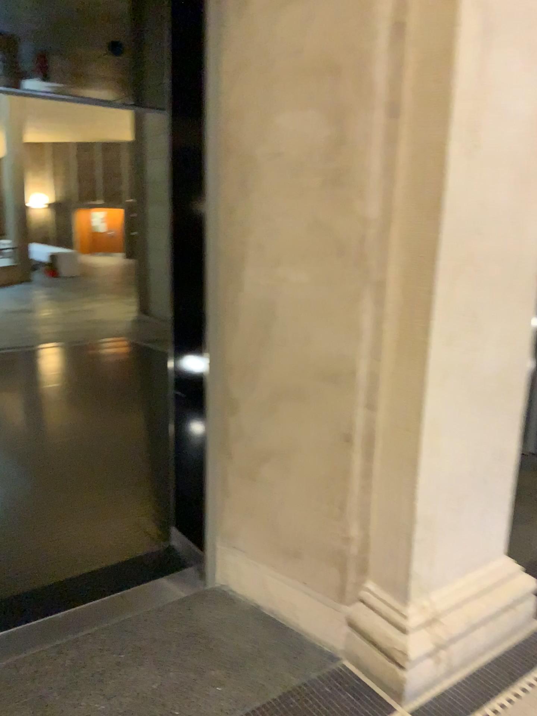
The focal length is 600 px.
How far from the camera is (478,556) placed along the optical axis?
2127 mm

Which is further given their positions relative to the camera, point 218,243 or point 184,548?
point 184,548

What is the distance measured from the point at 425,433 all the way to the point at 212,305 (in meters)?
0.87

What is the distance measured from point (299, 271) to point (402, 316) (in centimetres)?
37

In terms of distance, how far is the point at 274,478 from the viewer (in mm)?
2152

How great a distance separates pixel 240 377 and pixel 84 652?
1079 mm

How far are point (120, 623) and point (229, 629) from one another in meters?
0.40

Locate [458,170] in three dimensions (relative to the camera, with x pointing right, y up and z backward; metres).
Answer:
(0.55, 0.52, -1.73)

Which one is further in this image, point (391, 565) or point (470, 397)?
point (391, 565)

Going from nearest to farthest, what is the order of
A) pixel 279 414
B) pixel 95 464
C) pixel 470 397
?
pixel 470 397 → pixel 279 414 → pixel 95 464

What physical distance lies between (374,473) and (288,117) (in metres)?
1.17

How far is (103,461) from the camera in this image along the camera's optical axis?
3.75 meters

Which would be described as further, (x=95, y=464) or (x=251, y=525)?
(x=95, y=464)

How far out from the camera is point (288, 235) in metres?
1.94

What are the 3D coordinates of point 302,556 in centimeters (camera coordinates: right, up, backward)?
(12, -73, -212)

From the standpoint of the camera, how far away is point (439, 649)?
1.93 meters

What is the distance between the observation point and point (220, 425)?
2.28m

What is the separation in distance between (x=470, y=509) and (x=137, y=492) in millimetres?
1900

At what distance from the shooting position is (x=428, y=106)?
164cm

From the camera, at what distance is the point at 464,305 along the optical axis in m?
1.83

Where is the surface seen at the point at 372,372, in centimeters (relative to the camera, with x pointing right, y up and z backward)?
(33, -7, -188)

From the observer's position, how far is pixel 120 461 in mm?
3779

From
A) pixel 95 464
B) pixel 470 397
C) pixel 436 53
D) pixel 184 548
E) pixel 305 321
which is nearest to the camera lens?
pixel 436 53
